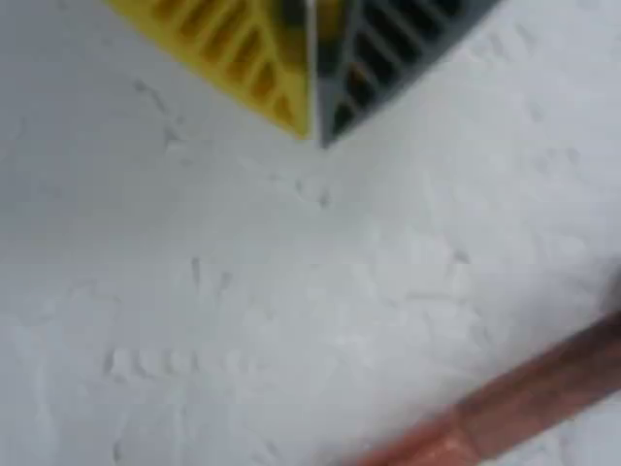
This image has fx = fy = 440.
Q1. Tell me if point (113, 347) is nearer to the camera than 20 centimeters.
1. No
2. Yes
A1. 2

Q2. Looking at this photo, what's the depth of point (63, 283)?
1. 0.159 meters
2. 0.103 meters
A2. 1

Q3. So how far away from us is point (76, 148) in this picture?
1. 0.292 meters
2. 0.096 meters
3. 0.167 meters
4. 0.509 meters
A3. 3

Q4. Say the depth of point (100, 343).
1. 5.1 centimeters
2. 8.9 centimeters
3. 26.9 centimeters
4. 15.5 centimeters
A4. 4

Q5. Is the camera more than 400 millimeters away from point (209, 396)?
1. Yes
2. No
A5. 2

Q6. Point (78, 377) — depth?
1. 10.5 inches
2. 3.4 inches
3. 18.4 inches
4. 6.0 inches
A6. 4

